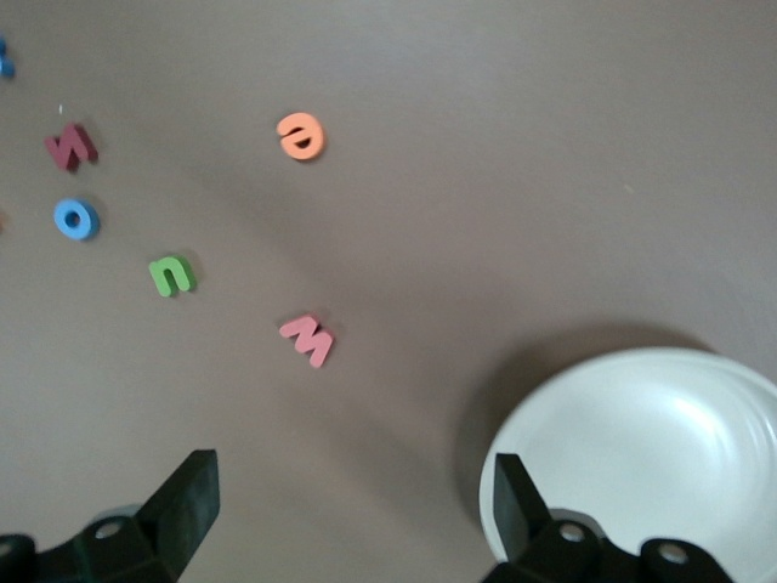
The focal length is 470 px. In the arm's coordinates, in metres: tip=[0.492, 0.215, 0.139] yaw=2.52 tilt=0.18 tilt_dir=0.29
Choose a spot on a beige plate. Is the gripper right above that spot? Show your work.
Beige plate: pixel (631, 451)
Spot straight below the gripper: (396, 330)
Offset right in the picture ≈ 0.151 m
Offset up in the picture ≈ -0.077 m
Picture right, in the arm's axes = (cos(yaw), sin(yaw)) = (cos(2.52), sin(2.52)) = (-0.813, 0.582)
Picture up, in the arm's axes = (-sin(yaw), cos(yaw)) = (-0.582, -0.813)
Move = offset right · picture right + offset up · picture up = 0.151 · (-0.813, 0.582) + (-0.077) · (-0.582, -0.813) = (-0.078, 0.150) m
Goal = tip + move = (0.492, 0.215) + (-0.078, 0.150) = (0.414, 0.365) m
Length of the move = √((-0.078)² + 0.150²) = 0.169 m
Lined up (within 0.02 m)? 0.169 ≥ 0.02, so no
